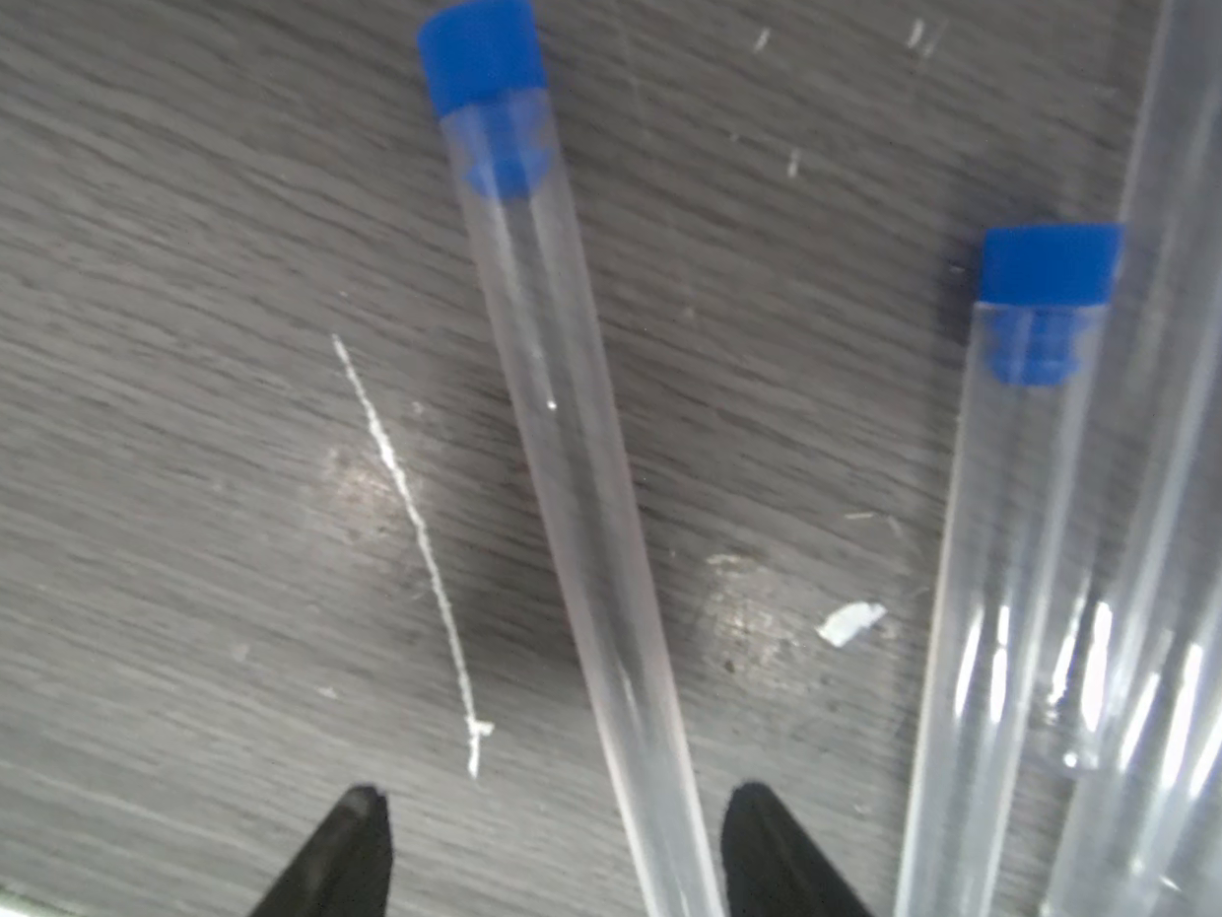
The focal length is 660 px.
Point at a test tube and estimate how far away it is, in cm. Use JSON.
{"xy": [478, 39], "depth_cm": 8.2}
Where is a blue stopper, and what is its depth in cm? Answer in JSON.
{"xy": [1050, 265], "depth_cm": 8.8}
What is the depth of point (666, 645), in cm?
11.7
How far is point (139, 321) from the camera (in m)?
0.104
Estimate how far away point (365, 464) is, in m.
0.109
